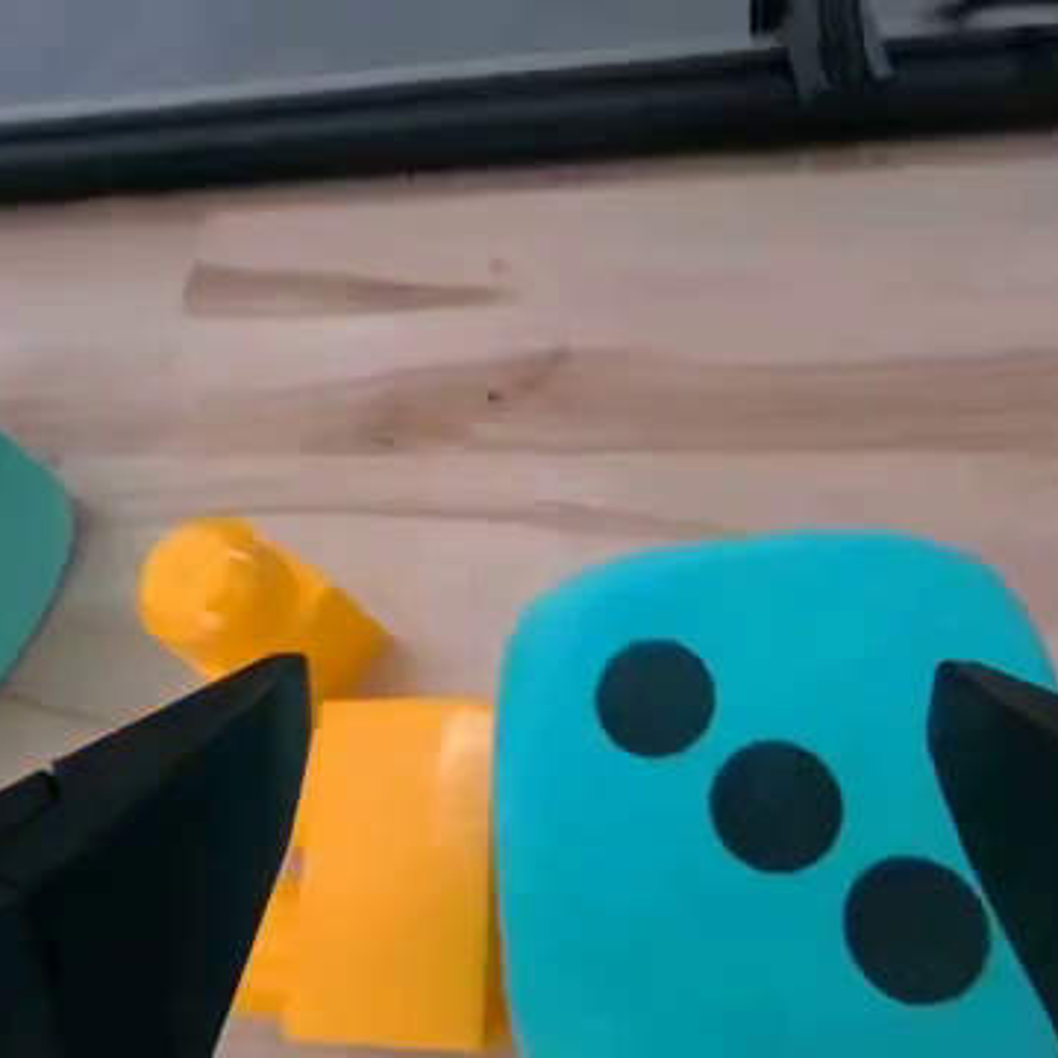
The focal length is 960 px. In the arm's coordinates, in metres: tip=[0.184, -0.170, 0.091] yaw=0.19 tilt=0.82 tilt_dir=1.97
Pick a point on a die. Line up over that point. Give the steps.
Die: pixel (774, 794)
Spot straight below the gripper: (651, 742)
Error right in the picture ≈ 0.016 m
Error up in the picture ≈ -0.008 m
Picture right, in the arm's axes = (cos(yaw), sin(yaw)) = (cos(0.19), sin(0.19)) = (0.982, 0.189)
Picture up, in the arm's axes = (-sin(yaw), cos(yaw)) = (-0.189, 0.982)
Move = error right × picture right + error up × picture up = 0.016 × (0.982, 0.189) + (-0.008) × (-0.189, 0.982) = (0.017, -0.005) m
New position = tip + move = (0.184, -0.170) + (0.017, -0.005) = (0.201, -0.175) m
Distance to move = √(0.017² + (-0.005)²) = 0.018 m
Lined up before the move (within 0.02 m)? 0.018 < 0.02, so yes
